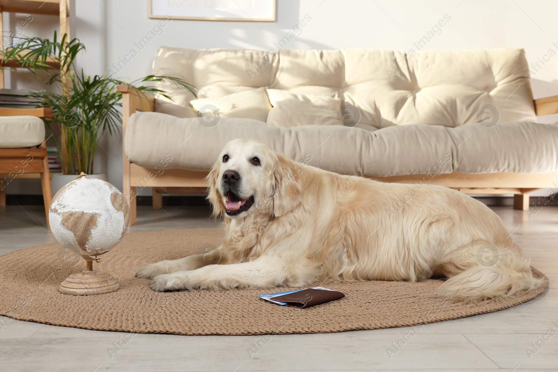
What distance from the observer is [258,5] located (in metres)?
4.38

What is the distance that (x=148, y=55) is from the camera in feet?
14.3

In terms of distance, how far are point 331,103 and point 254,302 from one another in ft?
8.57

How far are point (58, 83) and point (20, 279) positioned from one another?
10.1ft

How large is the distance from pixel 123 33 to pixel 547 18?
4.23m

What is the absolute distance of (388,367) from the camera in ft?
3.22

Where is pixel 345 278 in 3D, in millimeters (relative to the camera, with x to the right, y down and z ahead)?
(254, 357, 1726)

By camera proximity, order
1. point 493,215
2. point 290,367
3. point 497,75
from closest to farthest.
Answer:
point 290,367 → point 493,215 → point 497,75

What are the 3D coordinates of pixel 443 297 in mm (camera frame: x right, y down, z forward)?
(539, 365, 1472)

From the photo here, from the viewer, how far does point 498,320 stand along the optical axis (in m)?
1.30

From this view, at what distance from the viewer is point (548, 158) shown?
2.96 metres

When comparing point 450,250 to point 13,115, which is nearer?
point 450,250

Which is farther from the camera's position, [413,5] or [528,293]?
[413,5]

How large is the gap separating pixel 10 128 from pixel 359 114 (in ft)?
8.54

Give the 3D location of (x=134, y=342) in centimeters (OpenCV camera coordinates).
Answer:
(-35, 38, 109)

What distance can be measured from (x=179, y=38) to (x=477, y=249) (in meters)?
3.61

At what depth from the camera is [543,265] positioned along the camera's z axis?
2023 millimetres

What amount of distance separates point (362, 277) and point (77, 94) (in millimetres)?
2697

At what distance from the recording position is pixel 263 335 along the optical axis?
116 centimetres

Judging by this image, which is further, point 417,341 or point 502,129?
point 502,129

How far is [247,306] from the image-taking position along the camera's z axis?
4.48 feet

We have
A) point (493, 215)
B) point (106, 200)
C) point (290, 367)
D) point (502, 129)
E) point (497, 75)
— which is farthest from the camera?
point (497, 75)

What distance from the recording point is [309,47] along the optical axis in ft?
14.7
